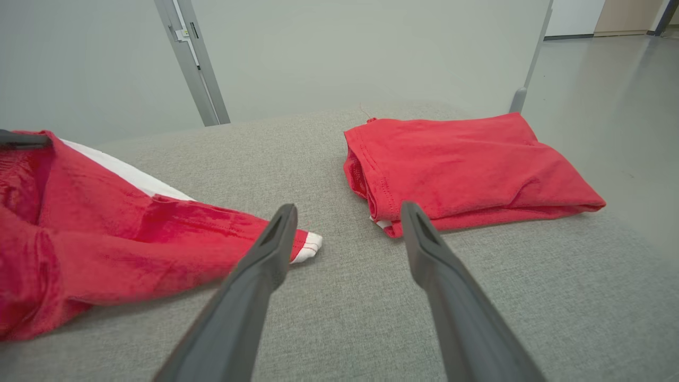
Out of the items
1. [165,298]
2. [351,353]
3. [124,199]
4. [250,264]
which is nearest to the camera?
[250,264]

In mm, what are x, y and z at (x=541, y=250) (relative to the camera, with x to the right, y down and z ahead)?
(162, 48, 205)

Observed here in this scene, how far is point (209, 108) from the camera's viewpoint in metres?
0.733

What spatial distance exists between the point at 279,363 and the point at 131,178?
215mm

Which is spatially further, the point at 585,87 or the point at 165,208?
the point at 585,87

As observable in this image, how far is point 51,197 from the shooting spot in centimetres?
21.2

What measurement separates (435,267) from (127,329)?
214mm

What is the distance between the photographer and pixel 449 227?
21.6 cm

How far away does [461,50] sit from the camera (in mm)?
753

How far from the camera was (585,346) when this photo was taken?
15.5 centimetres

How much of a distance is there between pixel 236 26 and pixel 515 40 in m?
0.785

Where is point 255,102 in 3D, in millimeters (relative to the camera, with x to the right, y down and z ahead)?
(-240, -255, 753)

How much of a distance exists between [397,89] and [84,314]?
32.19 inches

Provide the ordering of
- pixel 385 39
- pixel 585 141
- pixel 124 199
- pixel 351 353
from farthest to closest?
1. pixel 585 141
2. pixel 385 39
3. pixel 124 199
4. pixel 351 353

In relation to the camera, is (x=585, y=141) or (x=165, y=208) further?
(x=585, y=141)

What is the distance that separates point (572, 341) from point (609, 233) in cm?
11.7

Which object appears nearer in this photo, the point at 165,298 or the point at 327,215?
the point at 165,298

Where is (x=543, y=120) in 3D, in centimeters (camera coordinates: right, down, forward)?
(120.1, -40.9, 149.7)

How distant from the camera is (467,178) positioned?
0.230 m

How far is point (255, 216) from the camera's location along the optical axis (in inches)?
9.11

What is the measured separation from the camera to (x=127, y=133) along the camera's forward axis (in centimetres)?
72.4

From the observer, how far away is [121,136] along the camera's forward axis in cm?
72.6

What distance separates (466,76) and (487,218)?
0.744m
